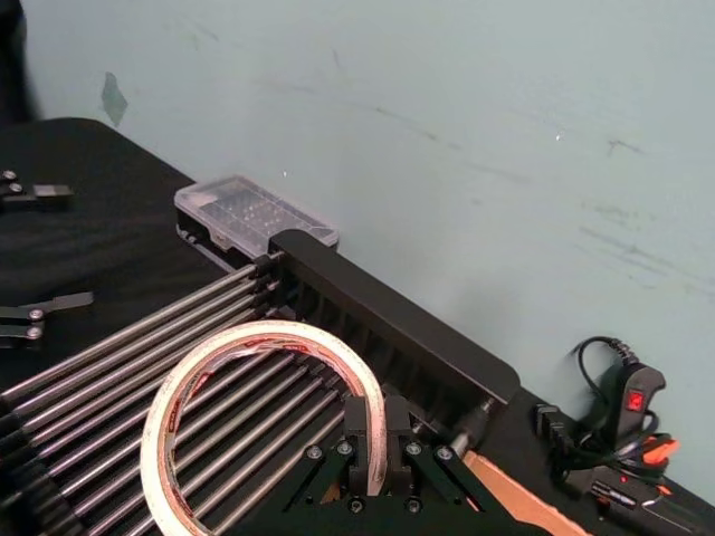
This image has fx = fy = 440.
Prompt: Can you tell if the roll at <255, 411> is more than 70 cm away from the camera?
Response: No.

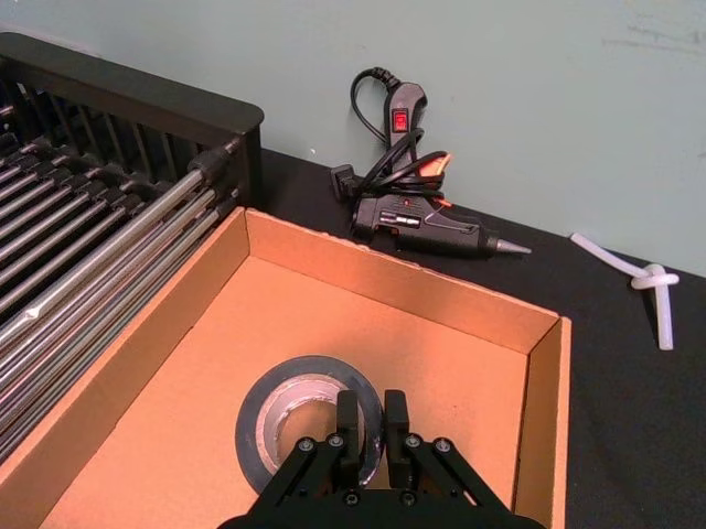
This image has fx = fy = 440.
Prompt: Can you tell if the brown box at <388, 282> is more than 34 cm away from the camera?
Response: No.

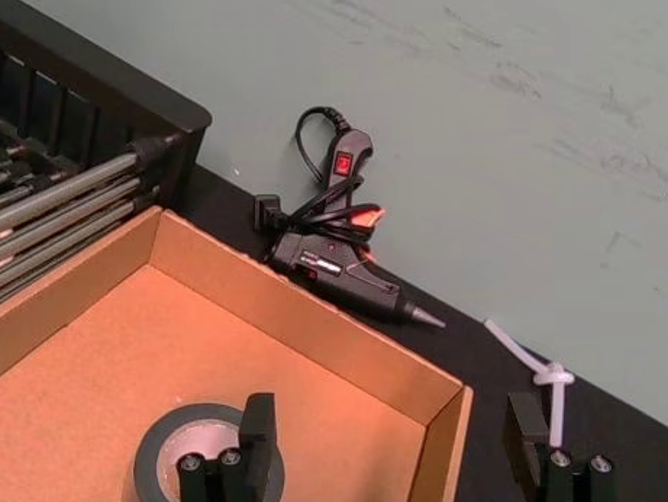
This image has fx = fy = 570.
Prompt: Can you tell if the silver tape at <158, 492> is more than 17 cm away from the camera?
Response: Yes.

